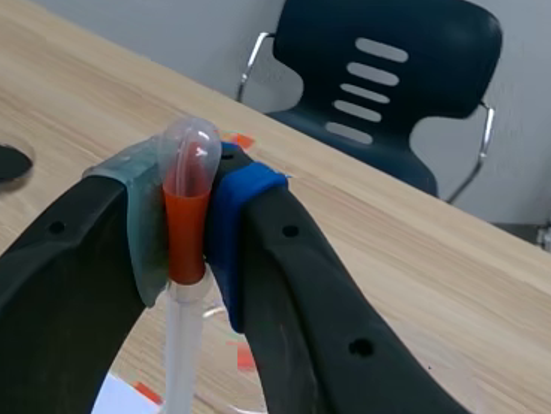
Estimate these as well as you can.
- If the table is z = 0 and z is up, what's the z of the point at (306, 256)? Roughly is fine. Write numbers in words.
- Twenty-six centimetres.
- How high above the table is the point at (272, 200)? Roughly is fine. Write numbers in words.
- Twenty-six centimetres.
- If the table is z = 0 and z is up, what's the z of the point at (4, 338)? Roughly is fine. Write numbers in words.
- Twenty-five centimetres.
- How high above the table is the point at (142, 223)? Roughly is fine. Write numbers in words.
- Twenty-four centimetres.
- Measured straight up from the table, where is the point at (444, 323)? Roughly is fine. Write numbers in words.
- Zero centimetres.
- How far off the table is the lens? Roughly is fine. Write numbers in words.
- Thirty-one centimetres.
